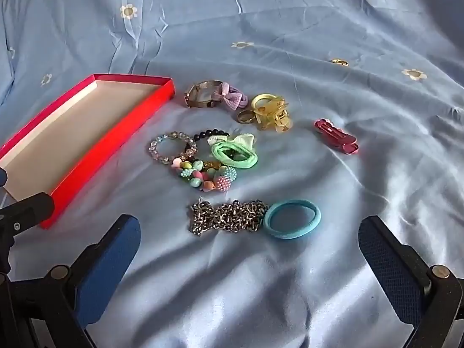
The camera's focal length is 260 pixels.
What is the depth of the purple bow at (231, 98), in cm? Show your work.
True span ≈ 4.4 cm
Endpoints: (217, 89), (244, 107)
Apparent span = √((244 − 217)² + (107 − 89)²) = 32 px
Distance from the camera = focal length × true span / apparent span = 260 × 4.4 / 32 = 35.8 cm
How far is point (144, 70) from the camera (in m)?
0.494
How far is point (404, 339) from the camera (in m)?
0.103
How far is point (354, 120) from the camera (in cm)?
28.5
